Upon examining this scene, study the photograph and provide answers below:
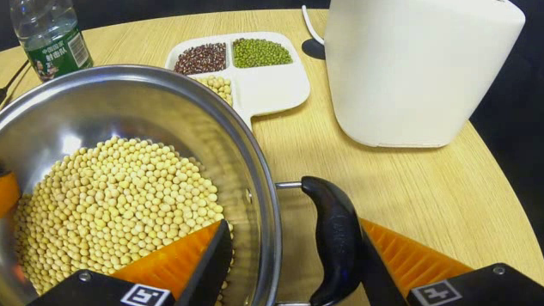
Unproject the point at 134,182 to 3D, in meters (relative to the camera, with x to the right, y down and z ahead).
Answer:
(-0.104, 0.029, 0.191)

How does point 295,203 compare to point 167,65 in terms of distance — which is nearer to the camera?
point 295,203

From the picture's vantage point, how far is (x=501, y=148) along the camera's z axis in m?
0.515

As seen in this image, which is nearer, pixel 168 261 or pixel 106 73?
pixel 168 261

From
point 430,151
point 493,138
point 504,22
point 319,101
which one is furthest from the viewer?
point 493,138

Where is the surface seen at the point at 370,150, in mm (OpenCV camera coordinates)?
(86, 0, 228)

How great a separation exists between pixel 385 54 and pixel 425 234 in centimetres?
15.0

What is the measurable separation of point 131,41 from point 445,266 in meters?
0.475

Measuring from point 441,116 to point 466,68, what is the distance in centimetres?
5.1

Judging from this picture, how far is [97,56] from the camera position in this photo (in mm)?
339

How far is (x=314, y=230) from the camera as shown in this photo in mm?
186

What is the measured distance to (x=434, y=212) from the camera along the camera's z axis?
187mm

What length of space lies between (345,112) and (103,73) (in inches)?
7.80

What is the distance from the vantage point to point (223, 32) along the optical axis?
373mm

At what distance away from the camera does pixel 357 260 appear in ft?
0.391

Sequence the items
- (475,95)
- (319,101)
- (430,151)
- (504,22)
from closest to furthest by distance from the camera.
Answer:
1. (504,22)
2. (475,95)
3. (430,151)
4. (319,101)

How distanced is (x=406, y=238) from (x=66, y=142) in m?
0.266

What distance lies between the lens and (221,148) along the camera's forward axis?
0.169 m

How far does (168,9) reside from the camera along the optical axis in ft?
1.475

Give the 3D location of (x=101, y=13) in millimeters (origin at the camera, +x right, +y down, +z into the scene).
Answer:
(-368, -309, 424)

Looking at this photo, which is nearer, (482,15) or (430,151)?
(482,15)

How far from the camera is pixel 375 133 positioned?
0.676ft

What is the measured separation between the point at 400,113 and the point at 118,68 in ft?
0.712
